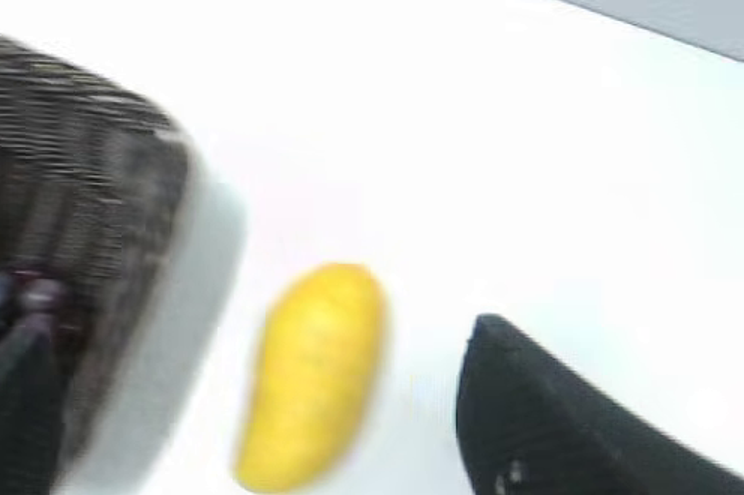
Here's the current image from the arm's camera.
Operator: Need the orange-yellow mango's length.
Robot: 112 mm
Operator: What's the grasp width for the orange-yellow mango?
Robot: 60 mm
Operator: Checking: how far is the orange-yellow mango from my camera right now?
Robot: 344 mm
